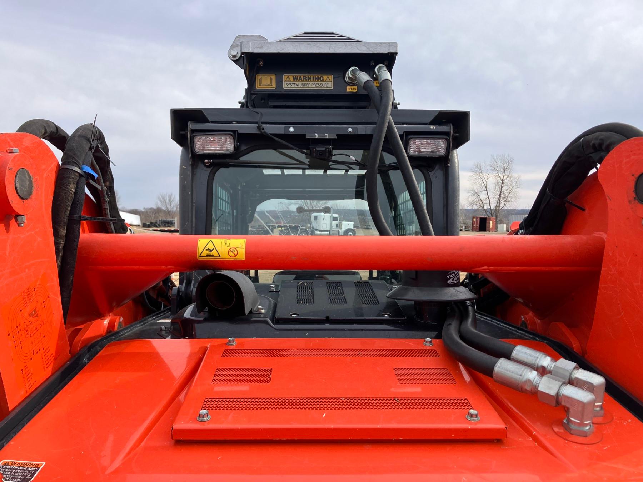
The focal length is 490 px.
**quick check: the orange loader arm crossbar seen at [180, 252] or the spot at [319, 329] closer to cam? Return JSON.**
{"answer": "orange loader arm crossbar seen at [180, 252]"}

**Compared to the spot at [352, 399], how much farther from the lens is the spot at [79, 163], in feet? Return JSON.**
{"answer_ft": 0.6}

**Now determine: the spot at [238, 251] or the perforated vent panel seen at [336, 404], which is farther from the camera? Return JSON.**
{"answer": "spot at [238, 251]"}

